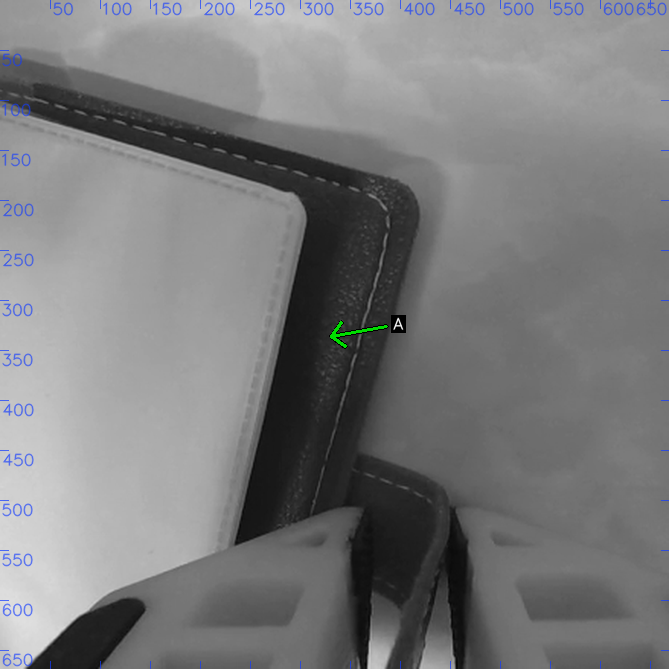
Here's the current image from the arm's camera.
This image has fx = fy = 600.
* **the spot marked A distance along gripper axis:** 6 mm
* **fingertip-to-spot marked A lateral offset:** left 11 mm
